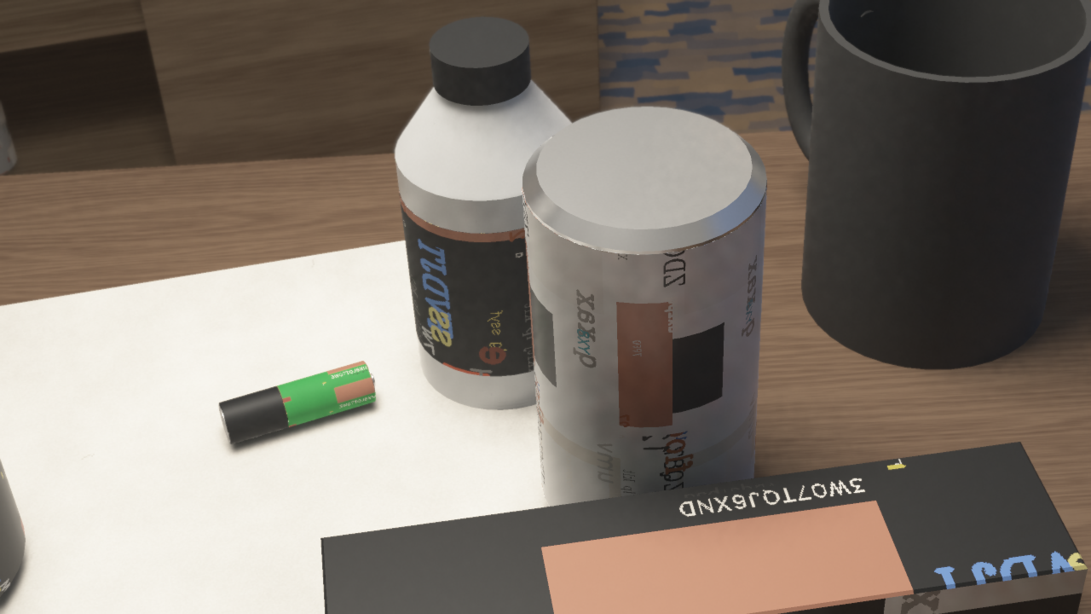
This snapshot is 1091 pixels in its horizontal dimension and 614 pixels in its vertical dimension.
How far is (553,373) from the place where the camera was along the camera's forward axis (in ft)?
1.561

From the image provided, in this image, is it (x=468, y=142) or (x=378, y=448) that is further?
(x=378, y=448)

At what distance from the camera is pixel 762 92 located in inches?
73.70

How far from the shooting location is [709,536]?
1.507 ft

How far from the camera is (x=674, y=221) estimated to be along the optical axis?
17.09 inches

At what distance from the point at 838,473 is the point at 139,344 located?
0.258m

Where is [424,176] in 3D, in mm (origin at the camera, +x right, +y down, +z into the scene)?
(-37, -40, 514)

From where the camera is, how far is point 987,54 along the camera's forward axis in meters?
0.580

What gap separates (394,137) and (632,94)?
0.298m

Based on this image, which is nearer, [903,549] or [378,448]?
[903,549]

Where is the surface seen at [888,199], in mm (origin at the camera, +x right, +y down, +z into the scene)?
(108, -34, 533)

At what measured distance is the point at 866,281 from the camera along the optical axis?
558 mm

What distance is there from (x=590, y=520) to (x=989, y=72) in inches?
9.08

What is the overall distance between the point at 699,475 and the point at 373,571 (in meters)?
0.098

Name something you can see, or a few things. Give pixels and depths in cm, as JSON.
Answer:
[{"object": "mug", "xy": [934, 168], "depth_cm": 51.9}, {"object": "bottle", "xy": [474, 212], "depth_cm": 51.1}]

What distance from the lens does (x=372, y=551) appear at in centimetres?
46.1

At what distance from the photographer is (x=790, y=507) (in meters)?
0.466
